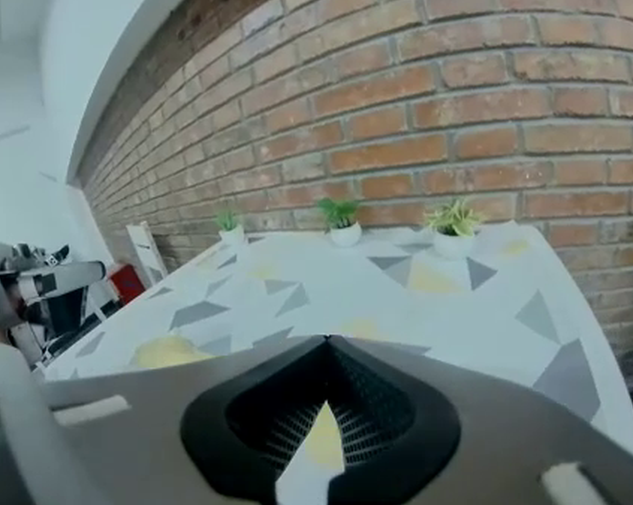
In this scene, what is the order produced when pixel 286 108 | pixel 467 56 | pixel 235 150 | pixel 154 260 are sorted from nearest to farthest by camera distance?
pixel 467 56 → pixel 286 108 → pixel 235 150 → pixel 154 260

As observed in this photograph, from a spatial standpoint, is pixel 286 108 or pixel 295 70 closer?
pixel 295 70

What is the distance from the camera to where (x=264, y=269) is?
0.45 metres

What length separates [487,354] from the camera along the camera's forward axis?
171mm

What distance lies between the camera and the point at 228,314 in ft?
1.14

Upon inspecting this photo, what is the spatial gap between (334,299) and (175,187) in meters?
0.76

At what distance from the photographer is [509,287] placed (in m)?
0.22

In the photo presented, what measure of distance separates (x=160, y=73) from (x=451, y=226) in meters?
0.91

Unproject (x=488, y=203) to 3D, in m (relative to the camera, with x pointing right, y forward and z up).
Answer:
(0.310, 0.334, 0.082)

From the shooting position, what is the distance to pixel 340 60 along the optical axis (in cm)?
32.0

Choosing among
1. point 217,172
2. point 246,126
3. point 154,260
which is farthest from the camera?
point 154,260

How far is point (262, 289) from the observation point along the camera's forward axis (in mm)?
389

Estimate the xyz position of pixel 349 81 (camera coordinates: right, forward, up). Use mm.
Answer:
(56, 335, 309)

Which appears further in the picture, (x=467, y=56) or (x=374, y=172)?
(x=374, y=172)

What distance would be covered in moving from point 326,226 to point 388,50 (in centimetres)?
38.2

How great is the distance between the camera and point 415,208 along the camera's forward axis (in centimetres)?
40.6

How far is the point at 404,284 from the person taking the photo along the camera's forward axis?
0.978 ft

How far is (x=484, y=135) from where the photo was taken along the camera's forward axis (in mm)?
282

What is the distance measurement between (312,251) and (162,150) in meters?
0.70

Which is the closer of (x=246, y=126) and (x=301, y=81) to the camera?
(x=301, y=81)

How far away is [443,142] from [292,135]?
305mm

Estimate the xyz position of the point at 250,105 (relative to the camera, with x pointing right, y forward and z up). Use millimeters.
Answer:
(-158, 448, 337)

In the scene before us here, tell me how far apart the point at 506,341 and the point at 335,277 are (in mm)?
249
